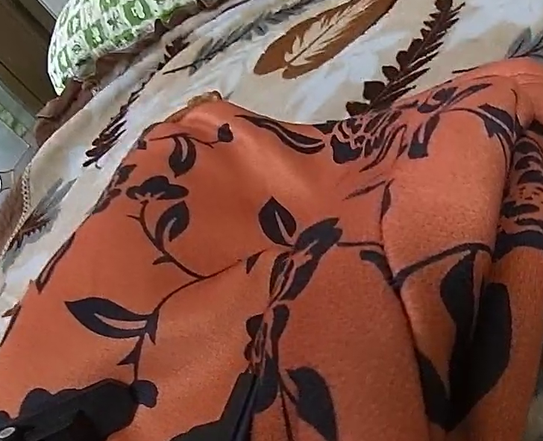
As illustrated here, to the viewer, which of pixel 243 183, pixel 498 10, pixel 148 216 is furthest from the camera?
pixel 498 10

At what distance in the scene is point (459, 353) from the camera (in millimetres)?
81

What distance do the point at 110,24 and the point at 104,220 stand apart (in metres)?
0.512

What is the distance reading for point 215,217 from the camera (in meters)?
0.215

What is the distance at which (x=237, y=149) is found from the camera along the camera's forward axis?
24.2 centimetres

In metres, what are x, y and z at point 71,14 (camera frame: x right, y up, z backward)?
(-0.336, 0.340, -0.650)

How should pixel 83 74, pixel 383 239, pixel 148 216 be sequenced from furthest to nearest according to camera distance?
pixel 83 74 → pixel 148 216 → pixel 383 239

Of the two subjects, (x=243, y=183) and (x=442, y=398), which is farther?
(x=243, y=183)

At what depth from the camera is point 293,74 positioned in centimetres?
38.1

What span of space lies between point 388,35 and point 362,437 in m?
0.337

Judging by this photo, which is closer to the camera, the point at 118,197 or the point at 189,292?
the point at 189,292

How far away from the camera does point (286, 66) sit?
0.398 metres

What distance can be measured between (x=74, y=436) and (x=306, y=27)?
1.324 ft

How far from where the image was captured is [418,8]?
0.343m

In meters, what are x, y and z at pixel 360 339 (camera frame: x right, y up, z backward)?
(0.016, -0.021, -0.079)

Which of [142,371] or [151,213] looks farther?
[151,213]

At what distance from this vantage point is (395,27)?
1.118ft

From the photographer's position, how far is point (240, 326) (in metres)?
0.171

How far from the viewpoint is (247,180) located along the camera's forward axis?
232 mm

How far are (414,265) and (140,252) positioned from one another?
13.8 centimetres

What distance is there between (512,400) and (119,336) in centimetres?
14.4

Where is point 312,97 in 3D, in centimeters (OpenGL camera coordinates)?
(3.0, 9.4, -33.9)

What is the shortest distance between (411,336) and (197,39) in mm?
534
